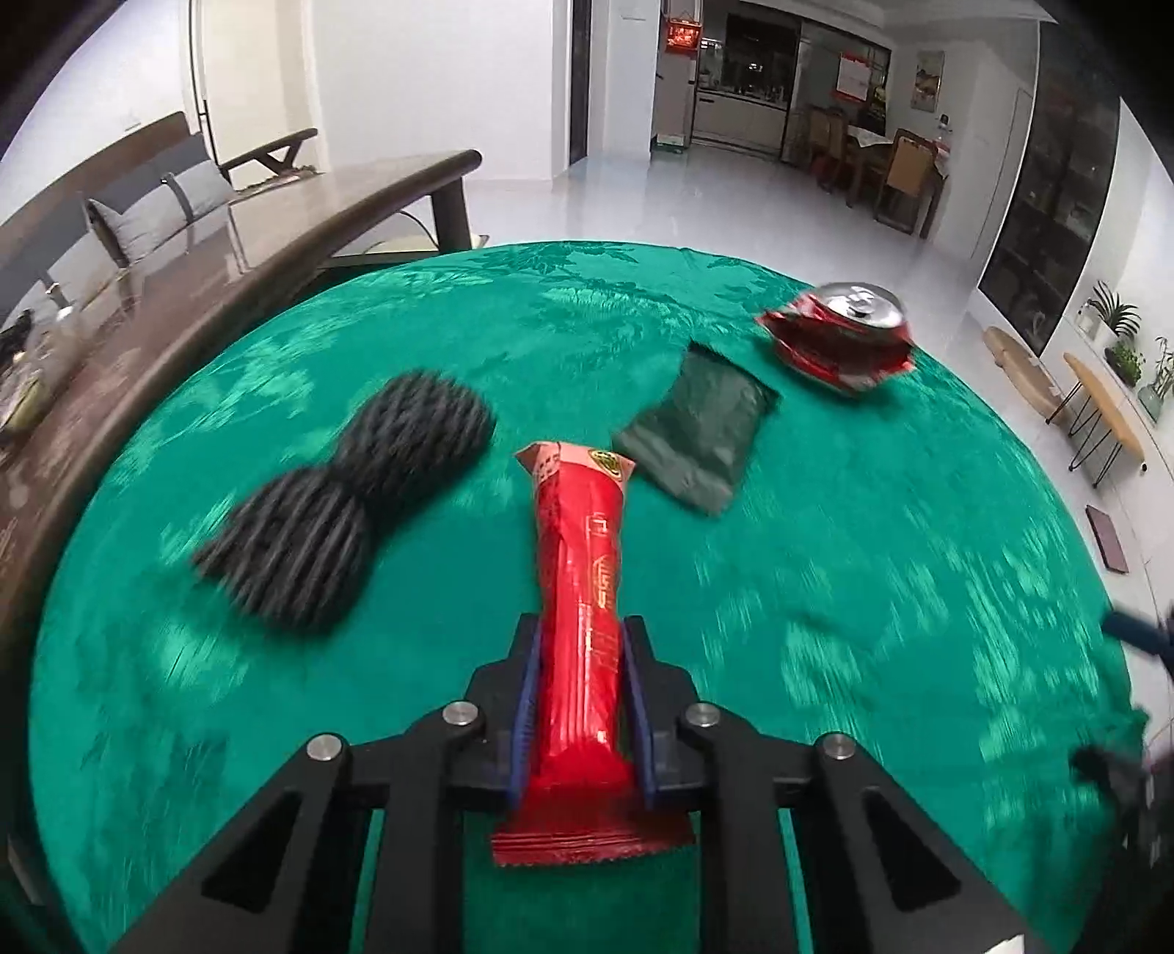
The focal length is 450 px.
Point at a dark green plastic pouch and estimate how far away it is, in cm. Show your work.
Pixel: (698, 434)
Edges: (660, 398), (748, 464)
Span in the image = sqrt((748 - 660)**2 + (464 - 398)**2) = 110 px
Physical span ~ 4.7 cm
Distance = focal length * physical span / span in the image = 450 * 4.7 / 110 = 19.2 cm
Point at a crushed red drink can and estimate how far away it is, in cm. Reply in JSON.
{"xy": [844, 331], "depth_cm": 18.8}
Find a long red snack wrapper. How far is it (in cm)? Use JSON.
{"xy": [580, 588], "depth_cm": 10.7}
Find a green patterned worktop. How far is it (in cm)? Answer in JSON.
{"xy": [844, 588], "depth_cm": 14.7}
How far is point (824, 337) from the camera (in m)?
0.204
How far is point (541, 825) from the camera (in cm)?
7.1
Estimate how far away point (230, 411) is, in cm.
20.8
